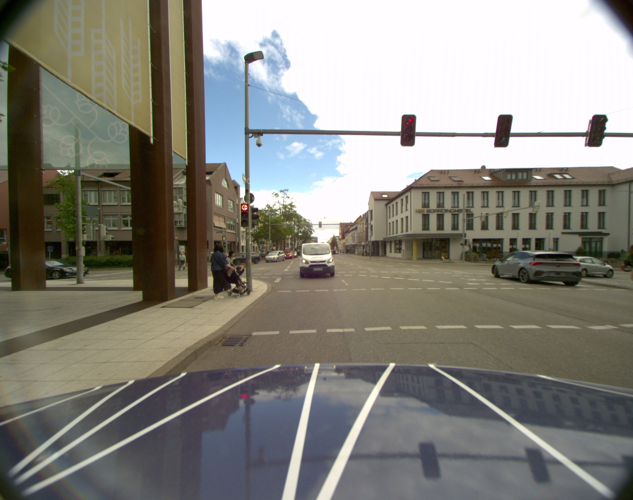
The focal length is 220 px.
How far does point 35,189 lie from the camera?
8512mm

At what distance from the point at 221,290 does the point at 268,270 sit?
11664mm

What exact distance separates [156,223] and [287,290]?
5021 mm

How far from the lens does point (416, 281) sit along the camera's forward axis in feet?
36.6

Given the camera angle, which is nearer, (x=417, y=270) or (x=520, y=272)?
(x=520, y=272)

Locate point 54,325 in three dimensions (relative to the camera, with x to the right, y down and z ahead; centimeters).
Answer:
(-583, 162, 492)

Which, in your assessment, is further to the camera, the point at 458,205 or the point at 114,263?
the point at 458,205

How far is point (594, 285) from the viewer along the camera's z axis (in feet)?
33.4

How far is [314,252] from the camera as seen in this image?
13.9 metres

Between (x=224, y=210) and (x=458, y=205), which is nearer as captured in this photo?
(x=458, y=205)

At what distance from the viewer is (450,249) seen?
3229 cm

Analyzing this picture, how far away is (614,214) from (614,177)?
580 centimetres

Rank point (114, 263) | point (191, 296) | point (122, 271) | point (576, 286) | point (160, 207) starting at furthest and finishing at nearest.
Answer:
point (114, 263)
point (122, 271)
point (576, 286)
point (191, 296)
point (160, 207)

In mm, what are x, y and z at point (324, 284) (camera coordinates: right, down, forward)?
(313, 1509, 10641)

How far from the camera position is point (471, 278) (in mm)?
12172

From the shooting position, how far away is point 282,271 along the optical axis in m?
17.2

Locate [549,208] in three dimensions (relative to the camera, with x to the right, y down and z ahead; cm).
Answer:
(3281, -620, 3152)

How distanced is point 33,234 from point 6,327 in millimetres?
6032

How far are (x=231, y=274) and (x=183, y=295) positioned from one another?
2.69m

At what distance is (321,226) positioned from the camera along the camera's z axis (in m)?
39.4

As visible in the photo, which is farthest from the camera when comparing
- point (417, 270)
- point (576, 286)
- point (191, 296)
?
point (417, 270)

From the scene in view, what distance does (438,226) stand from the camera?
3244 centimetres

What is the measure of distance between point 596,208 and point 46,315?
53535mm
